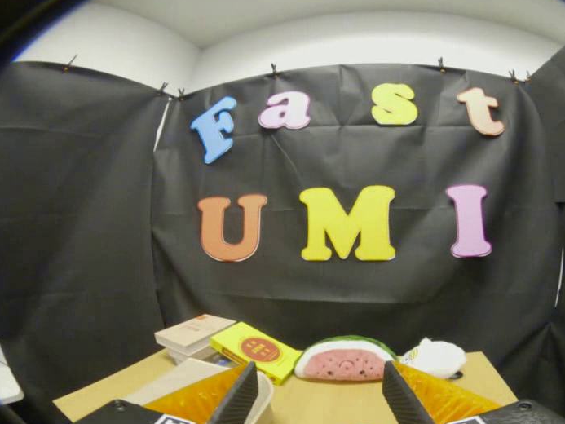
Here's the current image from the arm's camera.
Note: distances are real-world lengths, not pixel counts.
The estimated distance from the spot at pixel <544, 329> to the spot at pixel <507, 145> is ninety-four centimetres.
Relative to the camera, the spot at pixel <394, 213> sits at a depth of ninety-one centimetres.
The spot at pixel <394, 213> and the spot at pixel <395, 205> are four centimetres apart.
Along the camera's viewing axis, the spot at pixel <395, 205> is ninety-two centimetres out.
